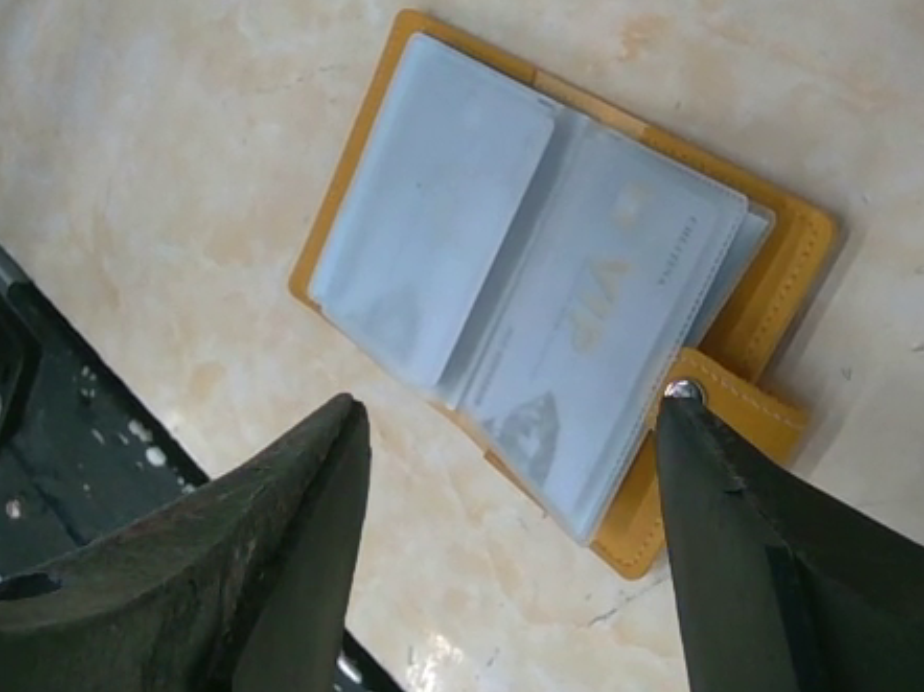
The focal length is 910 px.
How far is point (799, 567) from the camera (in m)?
0.078
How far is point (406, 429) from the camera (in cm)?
28.7
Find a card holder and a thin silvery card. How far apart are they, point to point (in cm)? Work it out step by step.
Card holder: pixel (726, 362), depth ≈ 21.7 cm
Thin silvery card: pixel (634, 233), depth ≈ 22.6 cm
Difference across the image ≈ 3.8 cm
Depth difference = 22.6 - 21.7 = 0.9 cm
Distance = √(difference across the image² + depth difference²) = √(3.8² + 0.9²) = 3.9 cm
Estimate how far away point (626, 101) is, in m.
0.248
